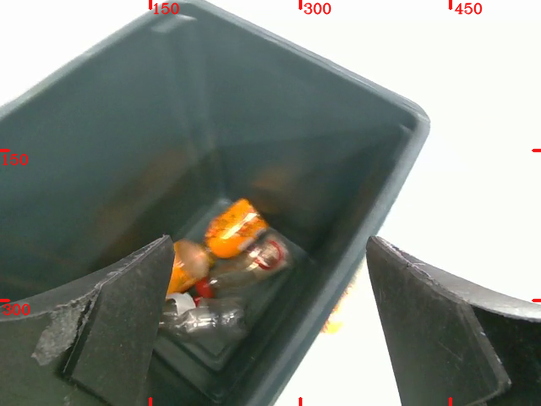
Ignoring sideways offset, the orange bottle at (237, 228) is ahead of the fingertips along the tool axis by 21.0 centimeters.
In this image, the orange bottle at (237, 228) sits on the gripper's left.
